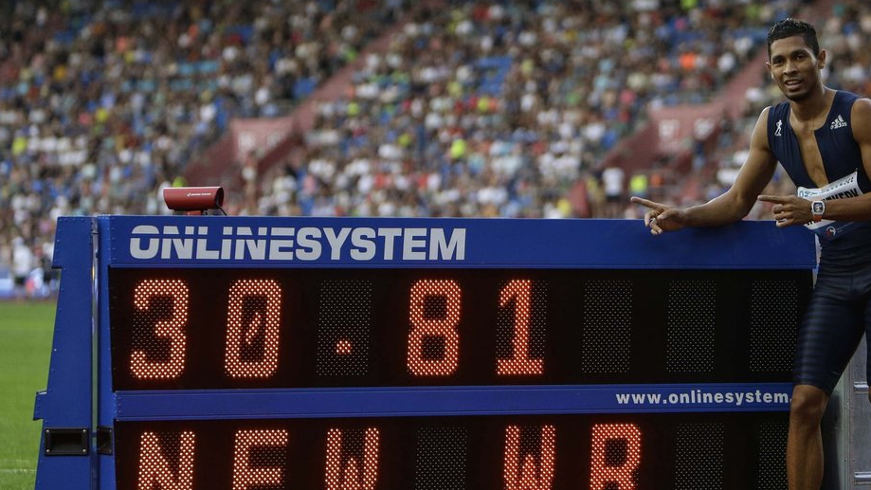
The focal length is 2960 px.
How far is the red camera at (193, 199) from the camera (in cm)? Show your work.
Edges: (163, 200), (224, 199)
Real span ~ 24.2 cm
Span in the image = sqrt((224 - 163)**2 + (200 - 199)**2) = 61 px
Distance from the camera = focal length * real span / span in the image = 2960 * 24.2 / 61 = 1174.3 cm
